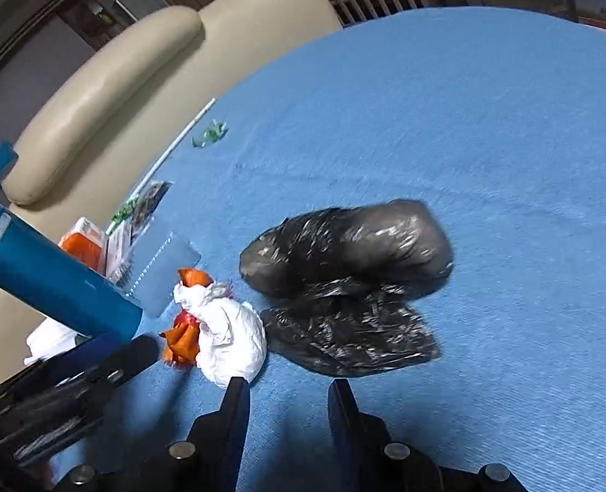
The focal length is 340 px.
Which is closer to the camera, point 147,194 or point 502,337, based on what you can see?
point 502,337

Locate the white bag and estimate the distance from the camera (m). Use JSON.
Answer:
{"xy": [233, 336], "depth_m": 0.180}

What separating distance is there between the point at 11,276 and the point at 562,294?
0.389 m

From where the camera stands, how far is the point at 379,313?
16.7cm

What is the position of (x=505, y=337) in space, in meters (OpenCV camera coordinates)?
(0.102, 0.042, 0.142)

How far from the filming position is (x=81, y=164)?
1.752ft

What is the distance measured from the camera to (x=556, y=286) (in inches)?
5.54

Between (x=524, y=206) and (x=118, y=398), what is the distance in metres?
0.364

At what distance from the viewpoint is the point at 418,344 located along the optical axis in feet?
0.516

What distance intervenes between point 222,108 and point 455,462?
1.973 ft

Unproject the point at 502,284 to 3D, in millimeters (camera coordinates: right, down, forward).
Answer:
(108, 17, 158)

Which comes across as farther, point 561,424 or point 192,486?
point 561,424

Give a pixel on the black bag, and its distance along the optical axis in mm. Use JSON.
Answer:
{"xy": [350, 289], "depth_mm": 170}

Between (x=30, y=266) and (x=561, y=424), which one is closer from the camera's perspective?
(x=561, y=424)

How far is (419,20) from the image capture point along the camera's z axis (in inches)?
16.93

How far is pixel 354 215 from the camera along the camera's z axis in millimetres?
168

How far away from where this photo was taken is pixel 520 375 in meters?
0.127

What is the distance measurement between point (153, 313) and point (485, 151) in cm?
31.3

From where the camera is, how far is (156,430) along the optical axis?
213mm
